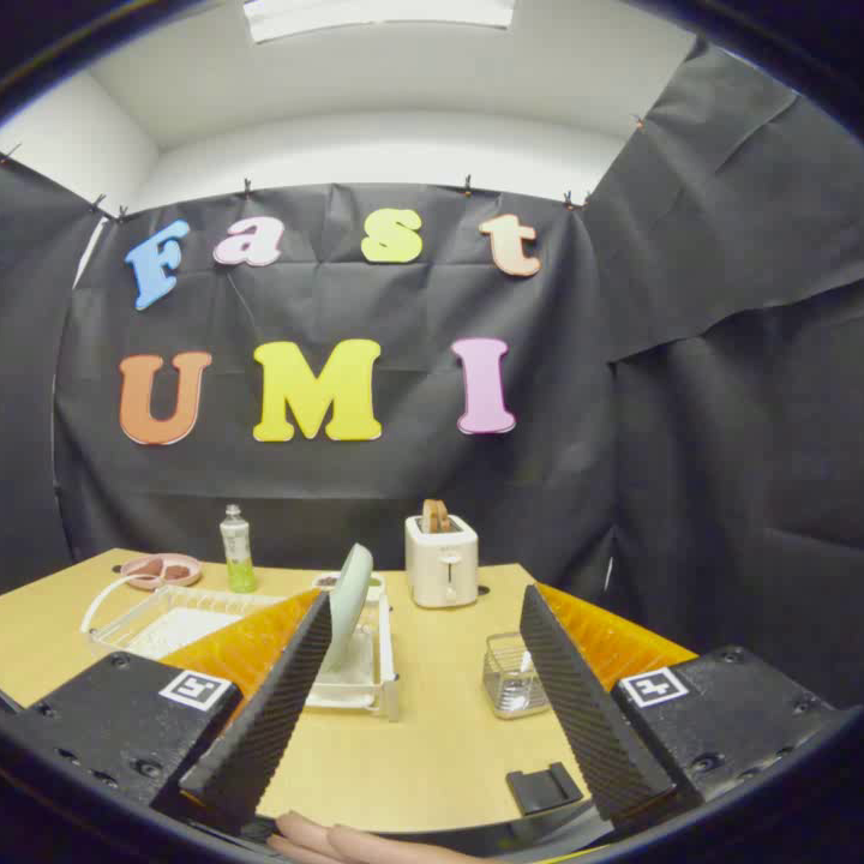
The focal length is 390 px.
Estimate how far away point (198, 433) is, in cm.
96.1
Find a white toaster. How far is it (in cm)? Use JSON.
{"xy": [442, 553], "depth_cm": 69.3}
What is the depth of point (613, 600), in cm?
104.8
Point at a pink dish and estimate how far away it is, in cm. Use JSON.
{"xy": [169, 568], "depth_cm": 75.3}
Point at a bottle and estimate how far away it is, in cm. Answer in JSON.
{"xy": [233, 529], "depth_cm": 71.0}
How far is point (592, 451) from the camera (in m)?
1.128
